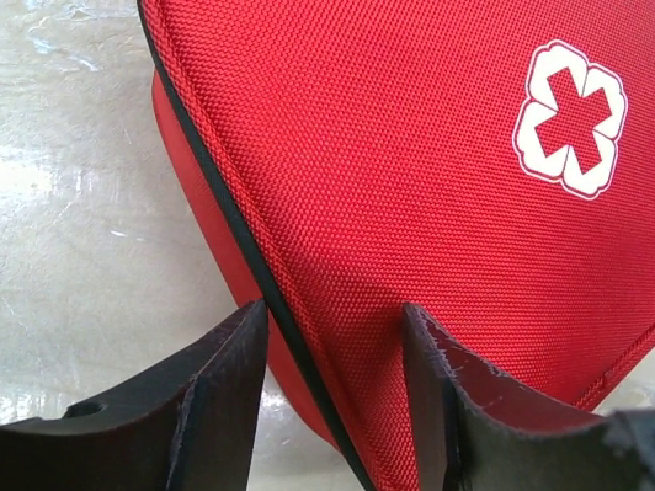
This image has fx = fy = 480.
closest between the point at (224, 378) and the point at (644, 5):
The point at (224, 378)
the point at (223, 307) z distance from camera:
231 millimeters
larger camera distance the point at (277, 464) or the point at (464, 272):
The point at (277, 464)
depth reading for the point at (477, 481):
63 millimeters
